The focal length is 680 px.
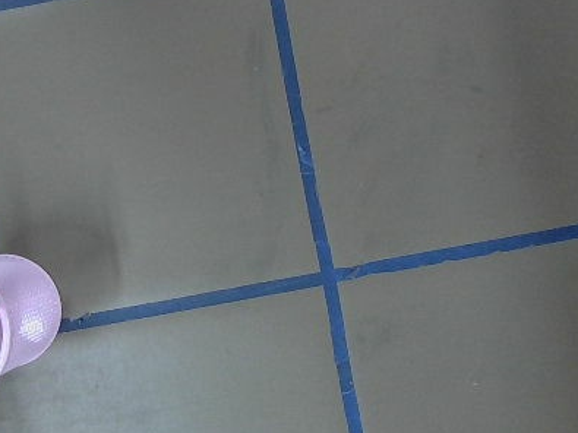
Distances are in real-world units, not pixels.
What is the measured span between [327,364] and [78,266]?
7.66 inches

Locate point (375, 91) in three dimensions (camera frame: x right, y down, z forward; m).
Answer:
(0.062, -0.090, 0.492)

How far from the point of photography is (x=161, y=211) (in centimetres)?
49.5

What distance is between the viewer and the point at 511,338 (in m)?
0.49

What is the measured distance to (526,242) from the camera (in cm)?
49.0

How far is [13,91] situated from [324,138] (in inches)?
9.00

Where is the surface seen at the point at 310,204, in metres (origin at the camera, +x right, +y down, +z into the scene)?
(0.016, -0.009, 0.493)

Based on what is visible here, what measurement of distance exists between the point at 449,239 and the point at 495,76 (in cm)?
12.1

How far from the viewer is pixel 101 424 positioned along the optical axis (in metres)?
0.50

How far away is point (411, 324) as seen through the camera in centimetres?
49.2

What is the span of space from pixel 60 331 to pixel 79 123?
152 millimetres

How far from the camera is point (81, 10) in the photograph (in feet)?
1.62

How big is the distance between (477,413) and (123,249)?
0.927 ft

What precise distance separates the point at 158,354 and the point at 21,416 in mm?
111

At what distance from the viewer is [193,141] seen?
0.49m

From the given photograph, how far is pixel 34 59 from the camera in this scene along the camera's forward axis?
496mm

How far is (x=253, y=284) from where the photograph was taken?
494 mm

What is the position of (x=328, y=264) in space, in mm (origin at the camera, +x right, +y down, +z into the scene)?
(29, 34, 493)
